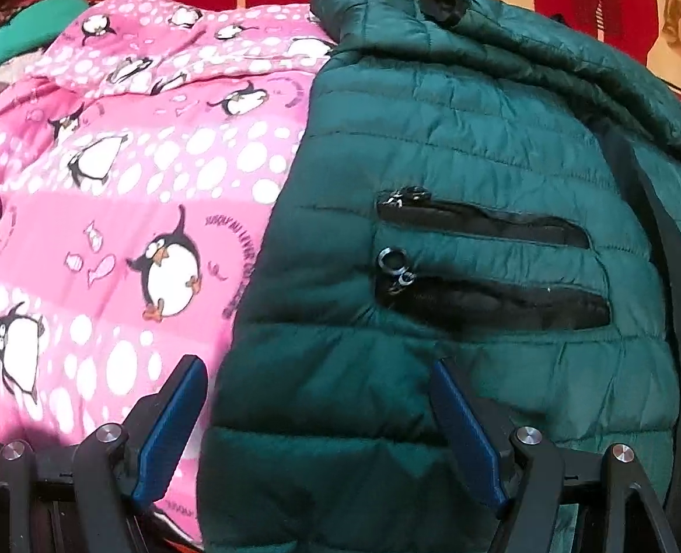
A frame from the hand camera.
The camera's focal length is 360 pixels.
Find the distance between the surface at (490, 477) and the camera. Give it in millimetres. ~65 millimetres
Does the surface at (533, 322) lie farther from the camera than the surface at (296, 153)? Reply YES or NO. NO
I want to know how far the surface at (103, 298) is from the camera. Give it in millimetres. ~155 millimetres
